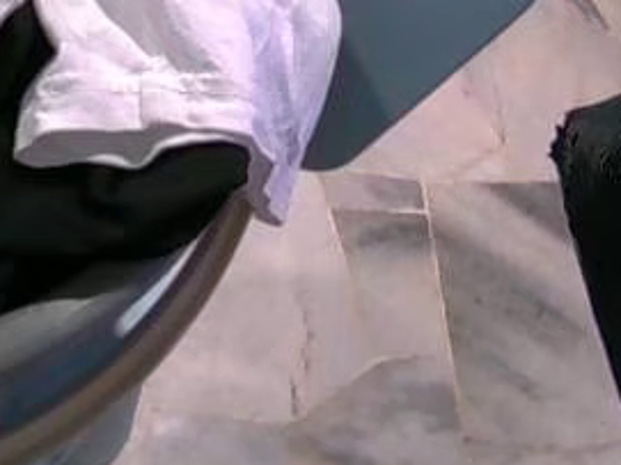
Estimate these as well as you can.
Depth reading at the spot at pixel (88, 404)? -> 0.334 meters
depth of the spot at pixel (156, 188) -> 0.254 meters
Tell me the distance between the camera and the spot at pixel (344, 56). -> 0.414 meters
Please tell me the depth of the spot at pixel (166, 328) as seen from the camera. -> 0.350 meters
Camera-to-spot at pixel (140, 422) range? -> 0.896 meters
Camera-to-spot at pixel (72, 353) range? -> 0.260 meters
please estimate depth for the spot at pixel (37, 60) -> 0.251 meters
